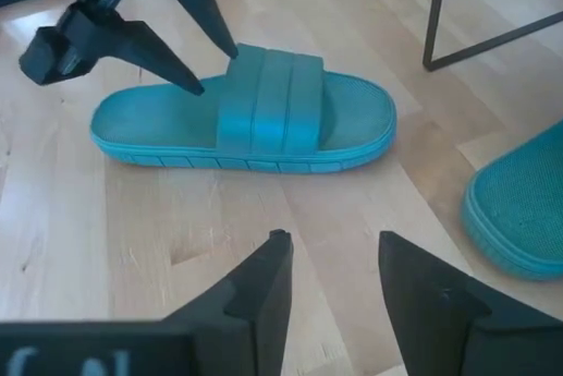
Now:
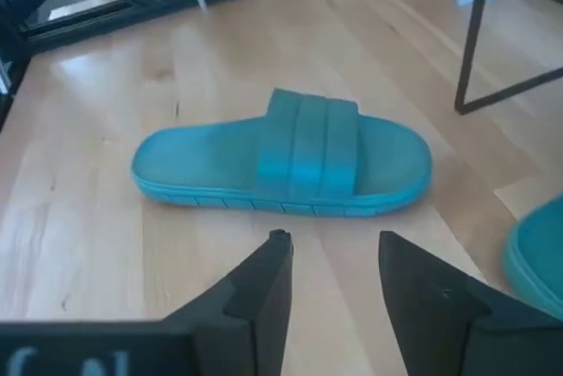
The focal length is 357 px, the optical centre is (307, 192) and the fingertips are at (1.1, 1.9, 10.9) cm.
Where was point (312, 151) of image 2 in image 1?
[275, 108]
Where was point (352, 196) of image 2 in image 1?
[316, 152]
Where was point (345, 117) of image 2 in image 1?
[310, 73]
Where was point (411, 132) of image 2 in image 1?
[376, 88]
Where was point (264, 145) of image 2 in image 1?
[226, 103]
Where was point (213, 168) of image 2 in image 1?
[177, 126]
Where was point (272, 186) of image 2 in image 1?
[236, 144]
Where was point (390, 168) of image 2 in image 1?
[355, 123]
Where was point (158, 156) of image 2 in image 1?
[119, 116]
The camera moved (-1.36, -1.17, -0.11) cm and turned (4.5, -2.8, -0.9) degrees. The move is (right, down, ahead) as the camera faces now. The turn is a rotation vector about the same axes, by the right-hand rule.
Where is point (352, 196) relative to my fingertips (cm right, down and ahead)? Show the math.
In image 1: (316, 152)
Lens distortion: small
With the camera's turn undone = (316, 152) rotated by (-4.5, 2.8, 0.9) degrees = (334, 180)
Shift in x = 334 − 352 = -18 px
Pixels from centre = 334 − 307 = 27 px
Depth = (focal length × move right − pixels from centre × move ahead) / shift = (357 × (-1.36) − 27 × (-0.11)) / (-18) = (-485.52 − (-2.97)) / (-18) = -482.55 / (-18) = 26.8 cm
Right of the camera = (x − centre x) × depth / focal length = (352 − 307) × 26.8 / 357 = 3.4 cm
Down from the camera = (y − centre y) × depth / focal length = (196 − 192) × 26.8 / 357 = 0.3 cm
Offset = (right, down, depth) − fingertips = (3.4, 0.3, 26.8) − (1.1, 1.9, 10.9) = (2.3, -1.6, 15.9) cm
Between the fingers? no
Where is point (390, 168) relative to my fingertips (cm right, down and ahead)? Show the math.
In image 1: (355, 123)
Lens distortion: small
With the camera's turn undone = (355, 123) rotated by (-4.5, 2.8, 0.9) degrees = (373, 152)
Shift in x = 373 − 390 = -17 px
Pixels from centre = 373 − 307 = 66 px
Depth = (focal length × move right − pixels from centre × move ahead) / shift = (357 × (-1.36) − 66 × (-0.11)) / (-17) = (-485.52 − (-7.26)) / (-17) = -478.26 / (-17) = 28.1 cm
Right of the camera = (x − centre x) × depth / focal length = (390 − 307) × 28.1 / 357 = 6.5 cm
Down from the camera = (y − centre y) × depth / focal length = (168 − 192) × 28.1 / 357 = -1.9 cm
Offset = (right, down, depth) − fingertips = (6.5, -1.9, 28.1) − (1.1, 1.9, 10.9) = (5.4, -3.8, 17.2) cm
Between the fingers? no
